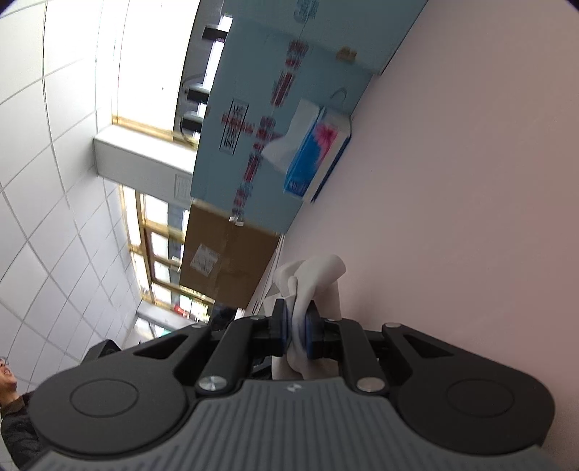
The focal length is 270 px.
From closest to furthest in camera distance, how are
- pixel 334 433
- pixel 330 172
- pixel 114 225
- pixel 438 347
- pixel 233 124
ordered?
pixel 334 433
pixel 438 347
pixel 330 172
pixel 233 124
pixel 114 225

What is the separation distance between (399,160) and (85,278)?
385.5 cm

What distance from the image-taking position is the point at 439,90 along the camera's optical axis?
167 millimetres

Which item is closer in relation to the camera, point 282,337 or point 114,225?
point 282,337

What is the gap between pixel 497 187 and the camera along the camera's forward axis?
0.094 meters

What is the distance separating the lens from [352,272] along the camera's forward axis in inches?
8.80

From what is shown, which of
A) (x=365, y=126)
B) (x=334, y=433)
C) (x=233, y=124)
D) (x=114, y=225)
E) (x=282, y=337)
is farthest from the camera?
(x=114, y=225)

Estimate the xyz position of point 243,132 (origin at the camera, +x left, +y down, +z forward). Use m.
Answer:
(0.103, -0.229, 0.537)

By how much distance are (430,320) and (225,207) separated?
0.639 m

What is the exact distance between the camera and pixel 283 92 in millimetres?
461

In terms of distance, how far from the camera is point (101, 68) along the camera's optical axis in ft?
5.512

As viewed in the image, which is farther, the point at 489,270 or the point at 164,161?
the point at 164,161

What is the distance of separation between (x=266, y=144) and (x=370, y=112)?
26.3cm

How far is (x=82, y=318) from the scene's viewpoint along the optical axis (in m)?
2.794

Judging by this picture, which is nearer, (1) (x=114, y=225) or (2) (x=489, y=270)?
(2) (x=489, y=270)

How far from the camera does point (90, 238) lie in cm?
270.7

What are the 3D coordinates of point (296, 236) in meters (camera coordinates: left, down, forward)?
(-0.011, -0.008, 0.554)

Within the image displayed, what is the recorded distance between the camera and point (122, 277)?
13.099 ft

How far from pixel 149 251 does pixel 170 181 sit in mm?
2159

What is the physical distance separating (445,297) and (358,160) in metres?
0.254

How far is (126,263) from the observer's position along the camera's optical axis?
4.022 m

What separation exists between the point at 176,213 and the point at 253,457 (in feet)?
12.627

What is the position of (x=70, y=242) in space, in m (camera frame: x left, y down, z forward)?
(2.481, 0.023, 2.262)
